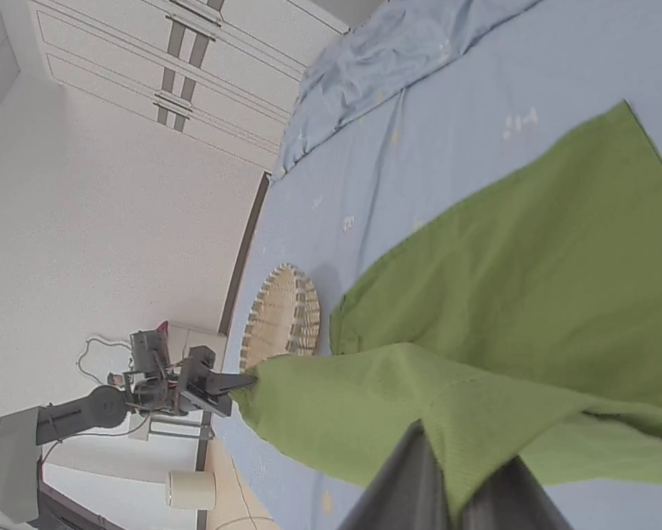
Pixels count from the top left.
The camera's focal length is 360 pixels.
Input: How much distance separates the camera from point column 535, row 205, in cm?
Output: Depth: 29.7 cm.
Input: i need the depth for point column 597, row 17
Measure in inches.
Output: Close to 11.1 in.
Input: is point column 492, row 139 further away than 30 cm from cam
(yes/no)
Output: Yes.
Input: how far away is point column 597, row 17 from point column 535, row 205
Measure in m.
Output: My estimate is 0.262 m.
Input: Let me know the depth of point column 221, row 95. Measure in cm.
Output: Its depth is about 185.0 cm.
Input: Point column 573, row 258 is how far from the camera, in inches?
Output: The camera is 10.0 in from point column 573, row 258.
